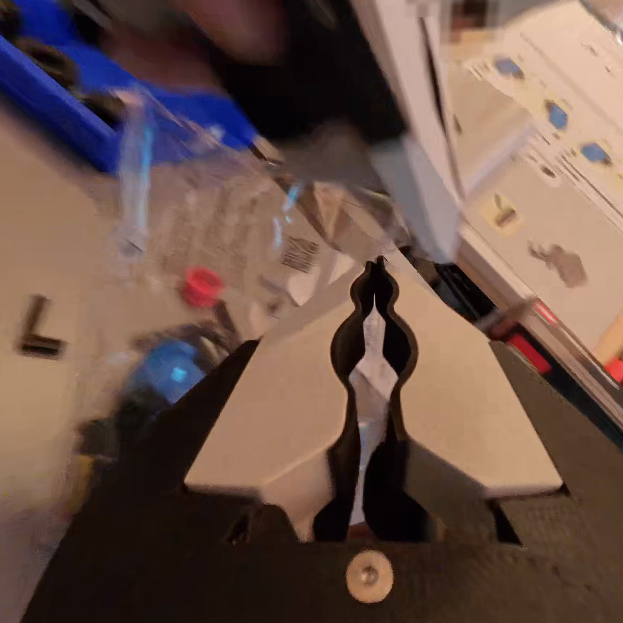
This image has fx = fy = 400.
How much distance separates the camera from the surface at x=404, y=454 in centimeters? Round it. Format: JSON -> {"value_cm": 7}
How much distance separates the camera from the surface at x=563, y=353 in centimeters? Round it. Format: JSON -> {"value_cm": 25}
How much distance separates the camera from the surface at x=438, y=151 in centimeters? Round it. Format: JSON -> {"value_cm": 12}
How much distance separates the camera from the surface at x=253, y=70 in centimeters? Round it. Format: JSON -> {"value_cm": 10}
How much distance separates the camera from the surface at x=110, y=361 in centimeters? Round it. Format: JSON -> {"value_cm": 29}
